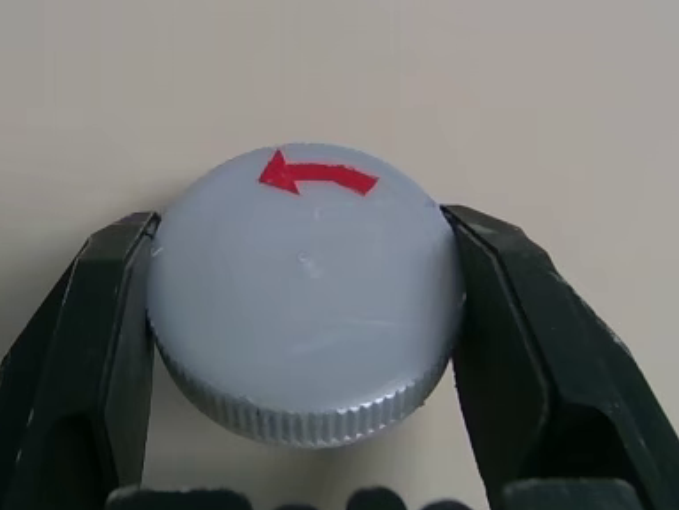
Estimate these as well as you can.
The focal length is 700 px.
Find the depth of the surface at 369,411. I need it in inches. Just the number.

3.9

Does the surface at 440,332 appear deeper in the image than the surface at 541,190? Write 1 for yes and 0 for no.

0

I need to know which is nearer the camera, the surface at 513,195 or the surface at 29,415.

surface at 29,415

